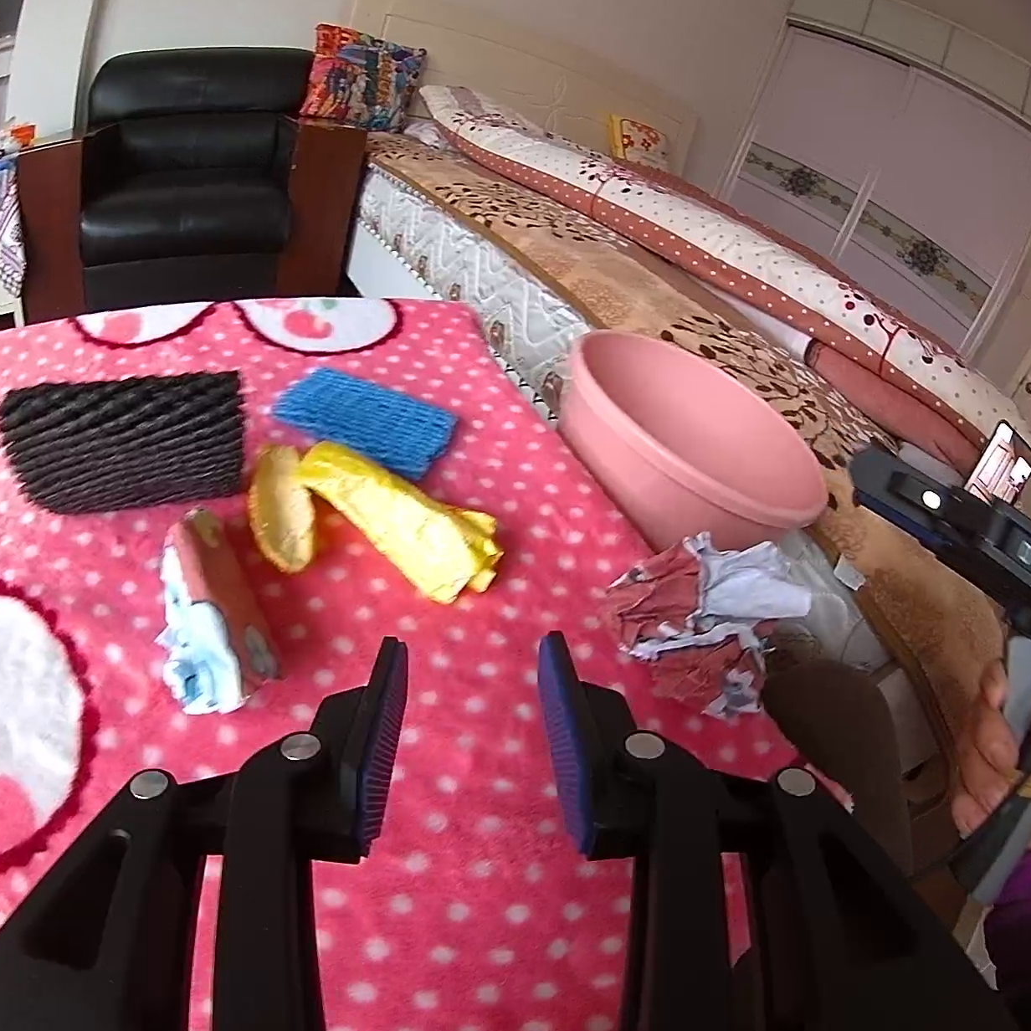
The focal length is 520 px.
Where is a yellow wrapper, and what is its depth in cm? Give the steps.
Position in the image: (443, 549)
Endpoints: (296, 479), (494, 573)
Span in the image = sqrt((494 - 296)^2 + (573 - 479)^2) = 219 px
True span: about 9.5 cm
Distance = focal length * true span / span in the image = 520 * 9.5 / 219 = 22.6 cm
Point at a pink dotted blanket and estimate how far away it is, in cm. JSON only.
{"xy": [43, 684], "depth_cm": 13.1}
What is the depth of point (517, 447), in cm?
29.6
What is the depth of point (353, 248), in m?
1.272
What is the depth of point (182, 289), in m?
1.084
